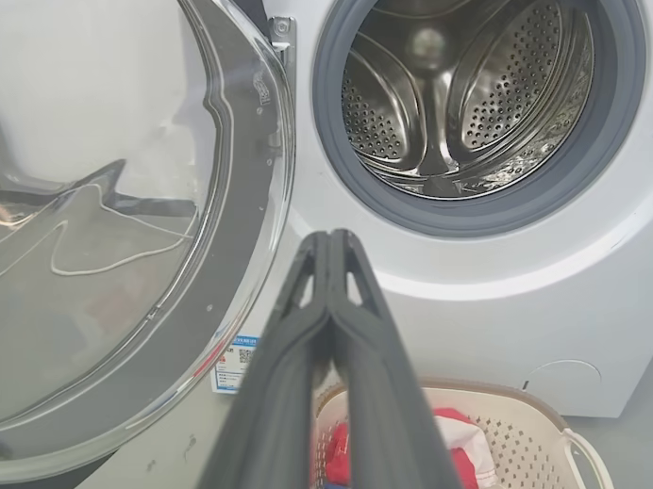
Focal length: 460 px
distance camera the spot at (352, 28)
(A) 44.2 cm
(B) 92.4 cm
(C) 21.1 cm
(D) 193.0 cm
A

I need to know which of the spot at (438, 194) and the spot at (487, 80) is farther from the camera.
(A) the spot at (487, 80)
(B) the spot at (438, 194)
A

Looking at this photo, is the spot at (626, 161) or the spot at (470, 352) farther from where the picture was taken?
(A) the spot at (470, 352)
(B) the spot at (626, 161)
A

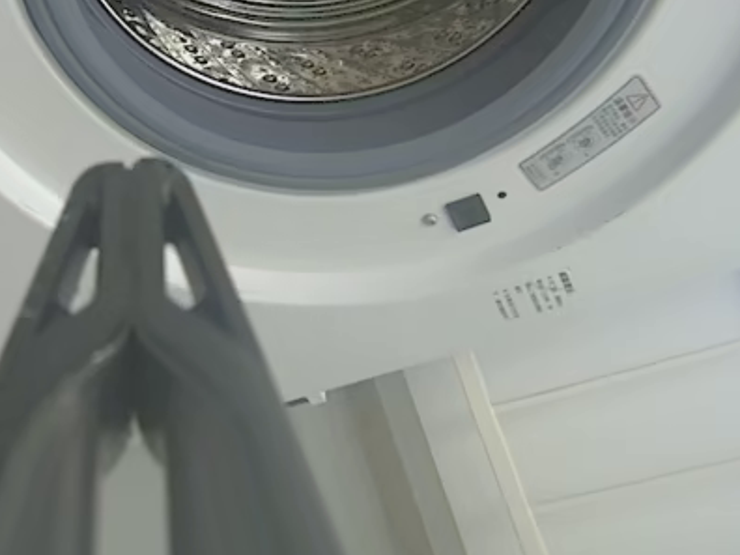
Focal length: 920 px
distance camera the spot at (339, 193)
(A) 58.0 cm
(B) 12.3 cm
(C) 125.9 cm
(D) 26.7 cm
A

I need to know which of the spot at (471, 103) and the spot at (686, 501) is farther from the camera.
(A) the spot at (471, 103)
(B) the spot at (686, 501)
B

Looking at this photo, is the spot at (619, 367) or the spot at (49, 53) farther from where the picture was taken?
(A) the spot at (49, 53)
(B) the spot at (619, 367)
B

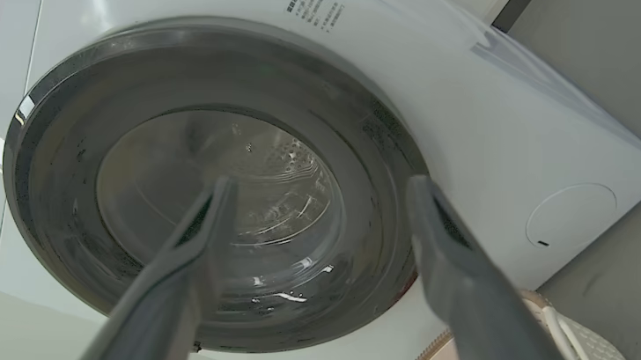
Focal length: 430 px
distance camera the spot at (277, 73)
(A) 39.5 cm
(B) 251.1 cm
(C) 135.6 cm
(D) 73.2 cm
A

I need to know which of the spot at (112, 7) and the spot at (556, 132) is farther from the camera.
(A) the spot at (112, 7)
(B) the spot at (556, 132)
B

Looking at this photo, is the spot at (70, 48) or the spot at (103, 157) farther from where the picture was taken?
(A) the spot at (70, 48)
(B) the spot at (103, 157)
B

